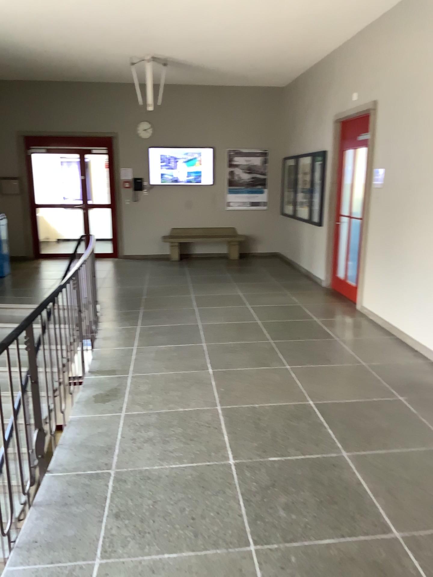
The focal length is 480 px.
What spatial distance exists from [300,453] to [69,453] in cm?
139

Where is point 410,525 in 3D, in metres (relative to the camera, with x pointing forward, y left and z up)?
(2.29, -0.93, -1.17)

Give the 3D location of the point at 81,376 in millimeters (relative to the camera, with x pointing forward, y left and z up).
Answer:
(3959, 1114, -781)

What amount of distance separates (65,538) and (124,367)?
6.71ft

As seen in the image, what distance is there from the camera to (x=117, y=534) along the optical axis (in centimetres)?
223

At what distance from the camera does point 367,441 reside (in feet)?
9.82

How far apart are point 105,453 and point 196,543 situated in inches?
36.2

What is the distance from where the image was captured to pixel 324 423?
3.21 metres

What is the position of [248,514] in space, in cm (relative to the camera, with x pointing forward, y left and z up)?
(237, -16, -115)

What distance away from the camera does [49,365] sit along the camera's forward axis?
3002 mm

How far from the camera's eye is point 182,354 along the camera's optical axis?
4496 millimetres

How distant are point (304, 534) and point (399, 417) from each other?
138 centimetres

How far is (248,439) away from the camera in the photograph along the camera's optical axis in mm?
3029

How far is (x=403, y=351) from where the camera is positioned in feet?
14.9

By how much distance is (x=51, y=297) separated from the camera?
319cm

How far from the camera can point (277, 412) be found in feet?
11.1

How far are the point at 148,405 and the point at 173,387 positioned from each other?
340mm
